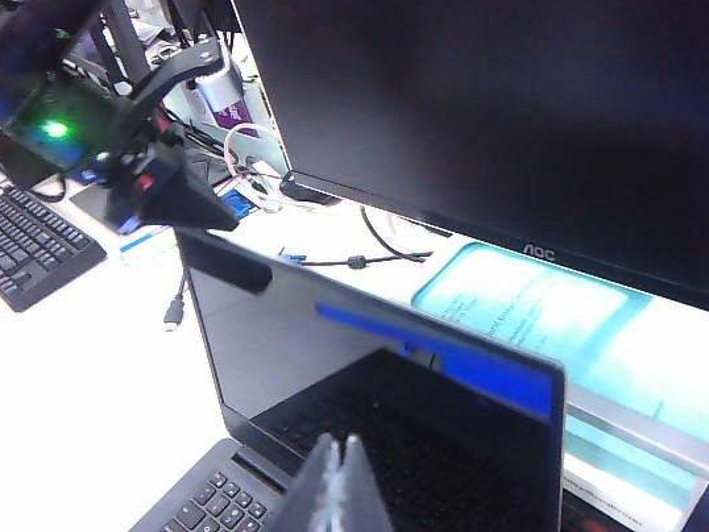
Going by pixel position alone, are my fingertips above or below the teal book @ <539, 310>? below
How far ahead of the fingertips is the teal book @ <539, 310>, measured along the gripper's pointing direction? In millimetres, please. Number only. 312
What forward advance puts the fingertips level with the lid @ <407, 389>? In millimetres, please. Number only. 185
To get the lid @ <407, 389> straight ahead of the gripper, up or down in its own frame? down
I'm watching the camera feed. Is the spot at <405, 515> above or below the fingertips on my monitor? below
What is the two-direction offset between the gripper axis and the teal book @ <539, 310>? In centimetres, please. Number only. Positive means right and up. (+11.4, -23.7)
